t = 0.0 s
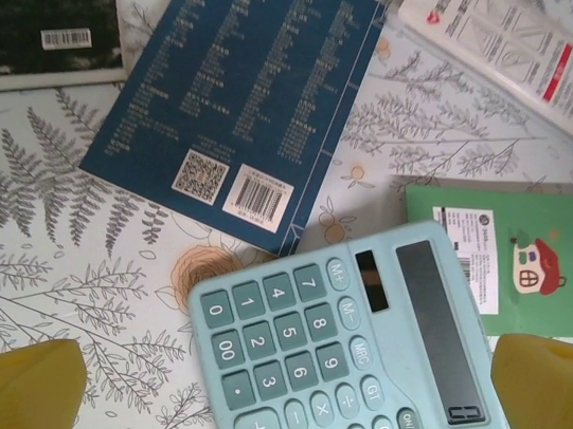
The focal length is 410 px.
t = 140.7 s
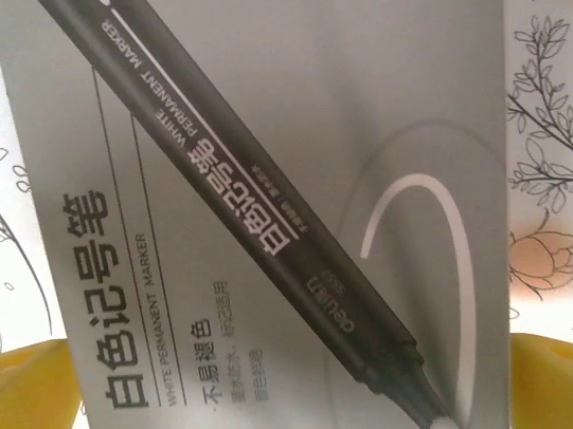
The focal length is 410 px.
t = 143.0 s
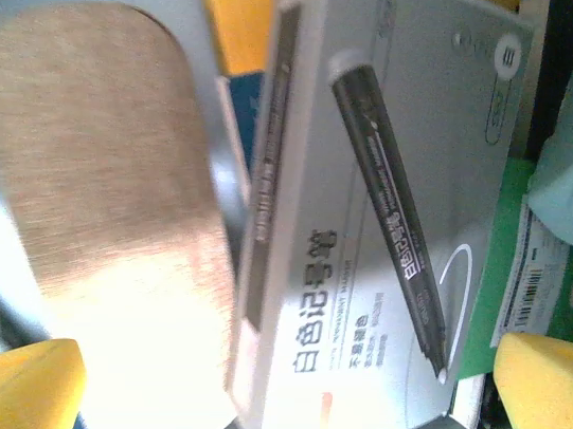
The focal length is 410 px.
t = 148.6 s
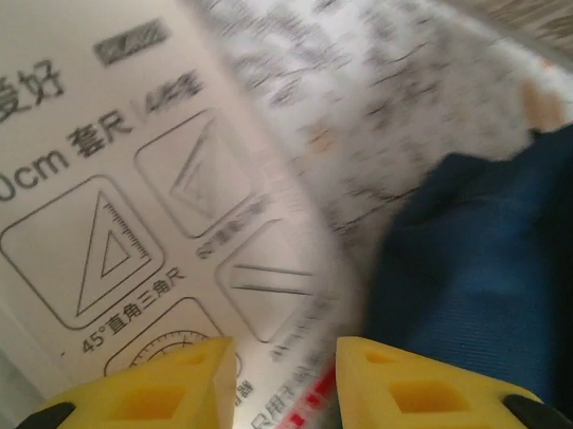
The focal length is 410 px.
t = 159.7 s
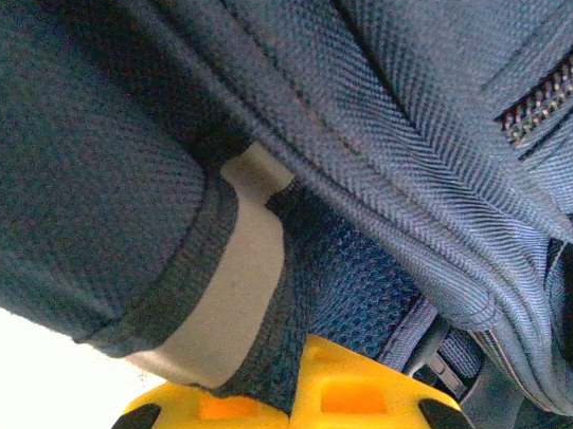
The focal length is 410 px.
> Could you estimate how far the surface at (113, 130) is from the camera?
I'd say 4.8 cm.
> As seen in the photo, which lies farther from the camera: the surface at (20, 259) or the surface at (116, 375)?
The surface at (116, 375), I'd say.
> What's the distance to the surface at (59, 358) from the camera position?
The surface at (59, 358) sits about 12.3 cm away.
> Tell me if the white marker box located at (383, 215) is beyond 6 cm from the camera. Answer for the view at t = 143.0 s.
Yes.
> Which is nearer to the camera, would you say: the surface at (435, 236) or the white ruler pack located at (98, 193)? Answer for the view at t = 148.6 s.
That's the white ruler pack located at (98, 193).
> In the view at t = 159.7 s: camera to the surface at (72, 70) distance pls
That's 4.6 cm.
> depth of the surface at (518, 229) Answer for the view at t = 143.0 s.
Roughly 16.5 cm.
